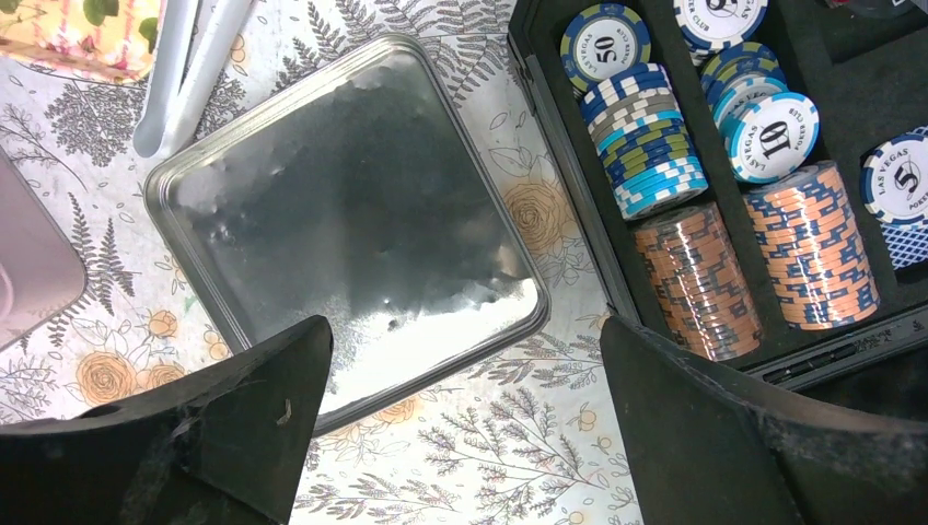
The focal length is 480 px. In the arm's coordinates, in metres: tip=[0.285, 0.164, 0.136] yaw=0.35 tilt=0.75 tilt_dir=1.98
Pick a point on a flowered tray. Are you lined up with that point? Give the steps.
Flowered tray: at (82, 37)
Where the gripper would land if lowered vertically: (482, 270)
Gap right in the picture ≈ -0.227 m
Gap up in the picture ≈ 0.136 m
Picture right, in the arm's axes = (cos(yaw), sin(yaw)) = (cos(0.35), sin(0.35)) = (0.939, 0.343)
Picture up, in the arm's axes = (-sin(yaw), cos(yaw)) = (-0.343, 0.939)
Move = gap right * picture right + gap up * picture up = -0.227 * (0.939, 0.343) + 0.136 * (-0.343, 0.939) = (-0.260, 0.050) m
Goal = tip + move = (0.285, 0.164) + (-0.260, 0.050) = (0.025, 0.214) m
Distance to move = sqrt((-0.260)^2 + 0.050^2) = 0.265 m
Lined up (within 0.02 m)? 0.265 >= 0.02, so no
